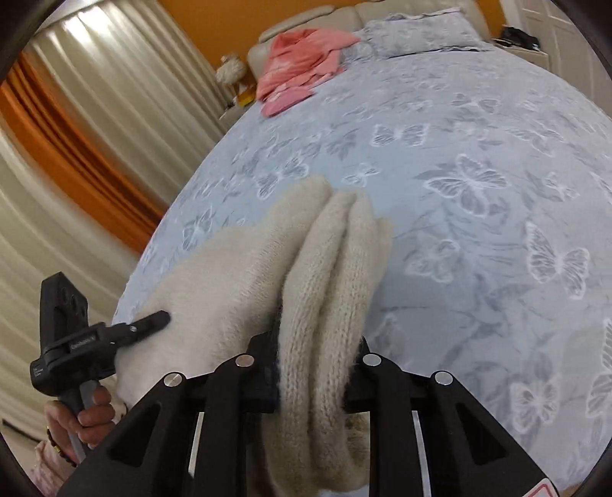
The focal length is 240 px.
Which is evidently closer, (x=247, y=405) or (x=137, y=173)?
(x=247, y=405)

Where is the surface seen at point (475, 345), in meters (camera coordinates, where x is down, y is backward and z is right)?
(0.087, -0.181, 0.167)

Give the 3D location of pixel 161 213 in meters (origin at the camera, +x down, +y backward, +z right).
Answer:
(-0.289, -1.323, -0.947)

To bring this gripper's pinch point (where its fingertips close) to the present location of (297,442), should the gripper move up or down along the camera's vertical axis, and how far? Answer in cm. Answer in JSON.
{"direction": "down", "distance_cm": 3.3}

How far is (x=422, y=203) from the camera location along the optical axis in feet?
1.001

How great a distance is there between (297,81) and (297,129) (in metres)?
0.658

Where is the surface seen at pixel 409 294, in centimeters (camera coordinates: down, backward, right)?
(4.2, -24.7, 11.4)

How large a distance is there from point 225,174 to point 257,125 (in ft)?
1.212

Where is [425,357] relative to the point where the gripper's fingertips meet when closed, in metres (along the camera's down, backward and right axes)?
(0.063, -0.072, 0.117)

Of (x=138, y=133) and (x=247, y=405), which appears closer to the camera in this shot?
(x=247, y=405)

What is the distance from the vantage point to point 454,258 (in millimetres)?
241

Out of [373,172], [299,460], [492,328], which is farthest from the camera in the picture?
[373,172]

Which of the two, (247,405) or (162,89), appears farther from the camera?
(162,89)

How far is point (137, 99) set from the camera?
3.494 ft

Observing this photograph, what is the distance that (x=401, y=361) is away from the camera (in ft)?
0.691

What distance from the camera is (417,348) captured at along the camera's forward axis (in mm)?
211

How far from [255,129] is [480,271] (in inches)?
37.94

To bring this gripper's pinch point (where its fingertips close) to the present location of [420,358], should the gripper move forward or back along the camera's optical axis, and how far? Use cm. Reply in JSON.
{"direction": "forward", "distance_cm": 7.4}

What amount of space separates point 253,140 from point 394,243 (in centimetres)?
71.6

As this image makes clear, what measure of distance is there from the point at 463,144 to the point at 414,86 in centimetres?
41.2

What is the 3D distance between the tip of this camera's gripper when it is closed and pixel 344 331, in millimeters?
50

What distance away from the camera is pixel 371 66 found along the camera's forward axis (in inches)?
33.67

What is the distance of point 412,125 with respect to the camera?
42.6 cm

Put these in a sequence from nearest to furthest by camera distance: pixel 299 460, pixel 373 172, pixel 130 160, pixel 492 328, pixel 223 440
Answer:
pixel 223 440
pixel 299 460
pixel 492 328
pixel 373 172
pixel 130 160

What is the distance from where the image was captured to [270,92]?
112.7cm

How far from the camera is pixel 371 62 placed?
91.1 centimetres

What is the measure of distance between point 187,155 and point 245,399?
74.67 inches
